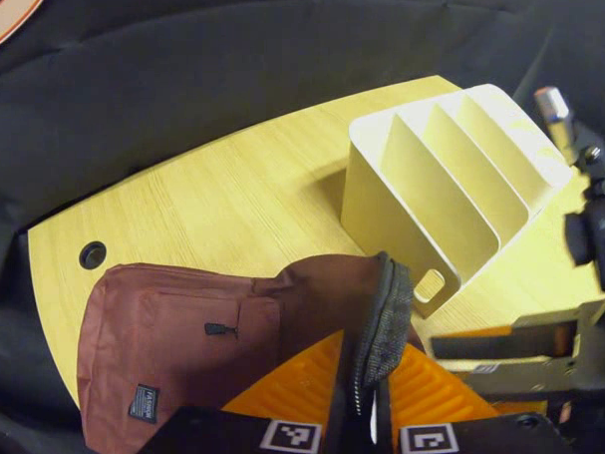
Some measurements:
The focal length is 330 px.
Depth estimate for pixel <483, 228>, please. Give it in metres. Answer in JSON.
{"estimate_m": 0.328}
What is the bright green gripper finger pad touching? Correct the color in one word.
Orange
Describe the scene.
A robot gripper reaches over a light wood-grain tabletop surrounded by black fabric. A reddish-brown bag lies near the gripper, and a pale organizer with open compartments stands beyond it. Part of another mechanical device shows at the right edge.
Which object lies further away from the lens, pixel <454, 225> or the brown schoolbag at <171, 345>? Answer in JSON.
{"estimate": "pixel <454, 225>"}
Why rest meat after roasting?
So it keeps its juices
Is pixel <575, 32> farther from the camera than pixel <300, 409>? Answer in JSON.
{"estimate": true}
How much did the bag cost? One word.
Unknown
